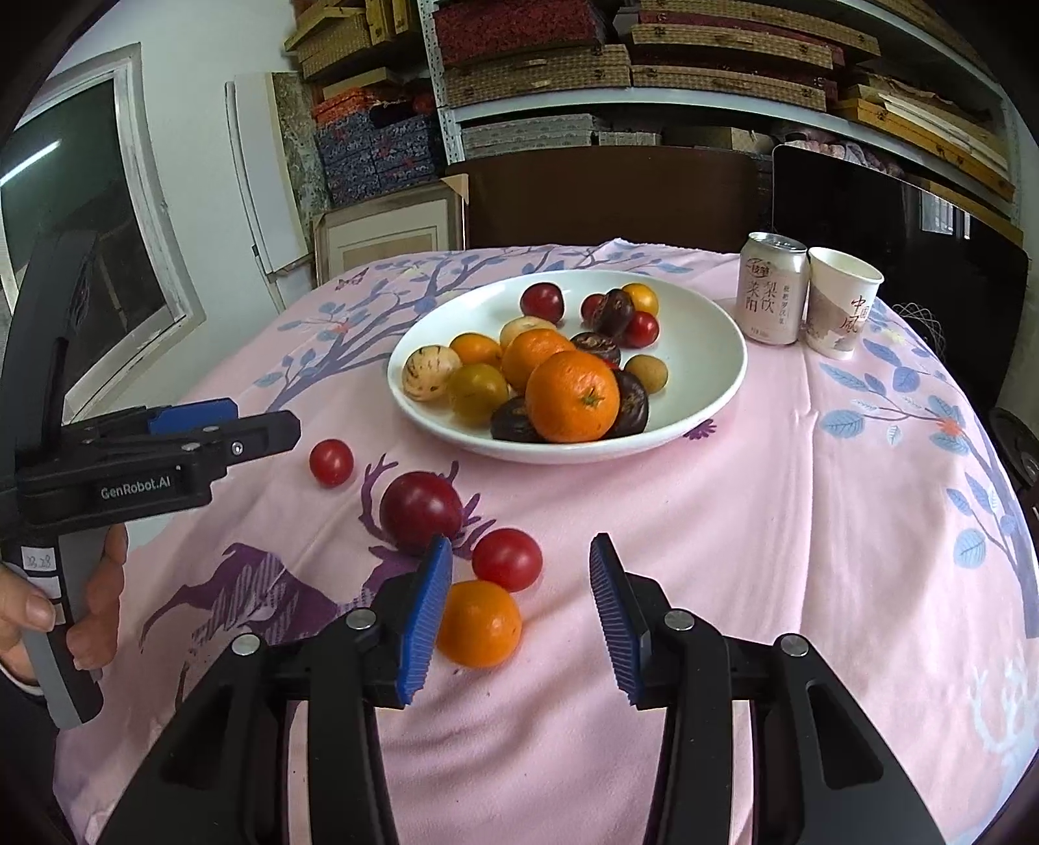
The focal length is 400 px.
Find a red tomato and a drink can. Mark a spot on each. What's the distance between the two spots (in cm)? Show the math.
Red tomato: pixel (506, 558), depth ~ 15.9 cm
Drink can: pixel (773, 262), depth ~ 24.6 cm
Difference in the image plane ~ 27.9 cm
Depth difference = 24.6 - 15.9 = 8.7 cm
Total distance = sqrt(difference in the image plane**2 + depth difference**2) = sqrt(27.9**2 + 8.7**2) = 29.2 cm
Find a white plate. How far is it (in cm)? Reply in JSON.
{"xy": [701, 347], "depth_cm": 27.1}
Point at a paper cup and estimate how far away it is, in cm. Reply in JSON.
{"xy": [842, 292], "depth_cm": 22.2}
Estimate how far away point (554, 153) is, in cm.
88.5
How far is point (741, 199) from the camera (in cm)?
77.3
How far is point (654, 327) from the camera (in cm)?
27.8
